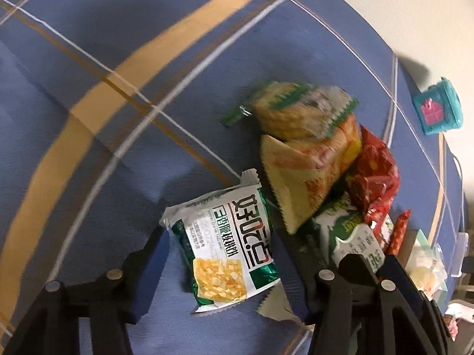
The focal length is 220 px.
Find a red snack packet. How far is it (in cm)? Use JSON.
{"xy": [372, 180], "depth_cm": 12.5}
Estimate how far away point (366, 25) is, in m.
0.247
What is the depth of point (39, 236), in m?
0.104
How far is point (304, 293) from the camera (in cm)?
6.8
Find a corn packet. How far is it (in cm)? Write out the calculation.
Position in the image: (223, 230)
Endpoints: (185, 258), (269, 225)
Size in the image = √((269 − 185)² + (258 − 225)²) = 90 px
Actual size ≈ 5.0 cm
Distance = focal length × actual size / size in the image = 220 × 5.0 / 90 = 12.2 cm
